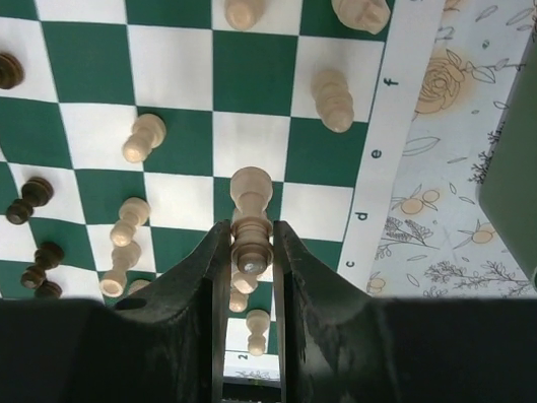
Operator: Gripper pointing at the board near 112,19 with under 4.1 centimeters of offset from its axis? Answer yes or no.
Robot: No.
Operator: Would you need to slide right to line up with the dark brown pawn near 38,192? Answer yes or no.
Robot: No.
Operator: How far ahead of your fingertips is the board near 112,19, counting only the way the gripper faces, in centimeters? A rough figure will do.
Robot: Approximately 8 centimeters.
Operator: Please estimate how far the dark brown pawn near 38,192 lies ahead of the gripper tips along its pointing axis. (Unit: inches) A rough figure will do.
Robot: Approximately 2 inches.
